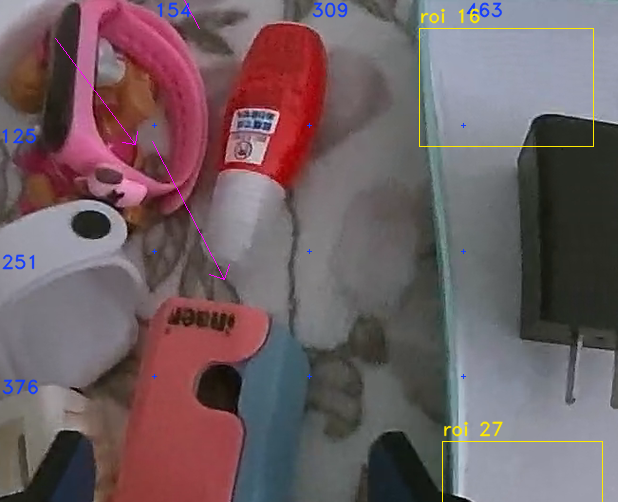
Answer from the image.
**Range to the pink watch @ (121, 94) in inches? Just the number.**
6.5

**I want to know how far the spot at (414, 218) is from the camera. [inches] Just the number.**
6.4

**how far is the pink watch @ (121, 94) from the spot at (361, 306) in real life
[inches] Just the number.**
3.7

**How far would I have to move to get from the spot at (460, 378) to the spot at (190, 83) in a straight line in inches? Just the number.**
4.6

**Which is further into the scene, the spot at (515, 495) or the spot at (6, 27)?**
spot at (6, 27)

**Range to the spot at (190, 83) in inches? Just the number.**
6.8

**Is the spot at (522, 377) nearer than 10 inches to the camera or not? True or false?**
True.

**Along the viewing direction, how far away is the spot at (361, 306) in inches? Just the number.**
6.1

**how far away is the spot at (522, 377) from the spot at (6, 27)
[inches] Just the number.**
7.4

